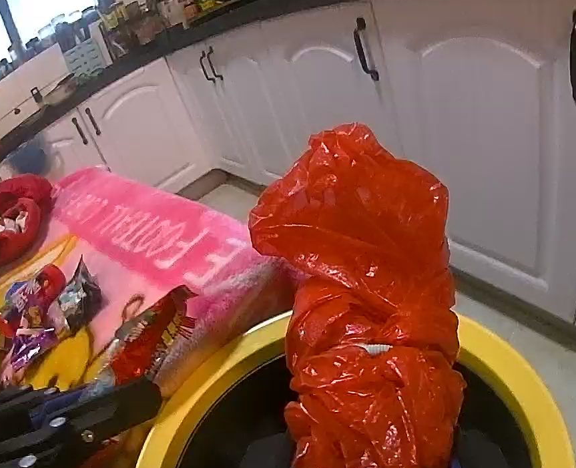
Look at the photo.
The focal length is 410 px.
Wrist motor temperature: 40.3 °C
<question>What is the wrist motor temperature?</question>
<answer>The wrist motor temperature is 40.3 °C.</answer>
<question>What depth does the camera see the point at (143, 216) at in millimeters? Leave out the unit.</question>
<answer>449</answer>
<question>The red bag located at (368, 334): more than 45 mm from the lens or not?</question>
<answer>yep</answer>
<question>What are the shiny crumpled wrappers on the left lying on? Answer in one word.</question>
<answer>Blanket</answer>
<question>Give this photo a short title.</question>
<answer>Tidying up in the kitchen</answer>
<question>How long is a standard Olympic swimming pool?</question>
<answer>A standard Olympic swimming pool is 50 metres long.</answer>
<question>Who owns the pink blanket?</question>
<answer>I can't tell who owns it from the photo.</answer>
